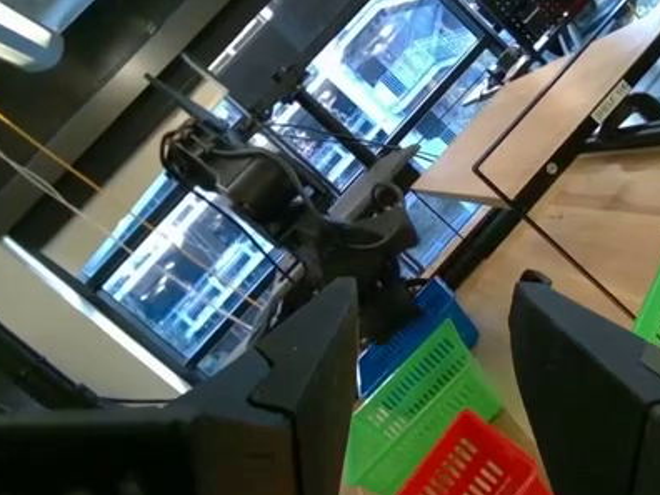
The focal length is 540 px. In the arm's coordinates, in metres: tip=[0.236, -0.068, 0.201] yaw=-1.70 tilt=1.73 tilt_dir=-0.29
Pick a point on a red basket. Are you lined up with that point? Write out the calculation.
Red basket: at (474, 470)
Spot straight below the gripper: below the picture
Offset right in the picture: about -0.113 m
Offset up in the picture: about 0.262 m
Picture right, in the arm's axes = (cos(yaw), sin(yaw)) = (cos(-1.70), sin(-1.70)) = (-0.129, -0.992)
Picture up, in the arm's axes = (-sin(yaw), cos(yaw)) = (0.992, -0.129)
Move = offset right * picture right + offset up * picture up = -0.113 * (-0.129, -0.992) + 0.262 * (0.992, -0.129) = (0.274, 0.078) m
Target = tip + move = (0.236, -0.068) + (0.274, 0.078) = (0.510, 0.010) m
Length of the move = sqrt(0.274^2 + 0.078^2) = 0.285 m
Lined up (within 0.02 m)? 0.285 >= 0.02, so no
